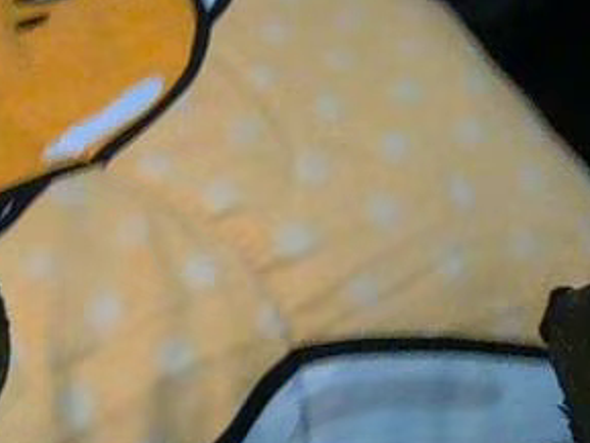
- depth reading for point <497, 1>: 0.94 metres
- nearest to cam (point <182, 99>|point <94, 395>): point <94, 395>
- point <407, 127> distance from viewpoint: 0.29 metres
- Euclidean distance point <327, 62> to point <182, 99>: 0.06 metres
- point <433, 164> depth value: 0.29 metres
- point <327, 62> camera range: 0.31 metres
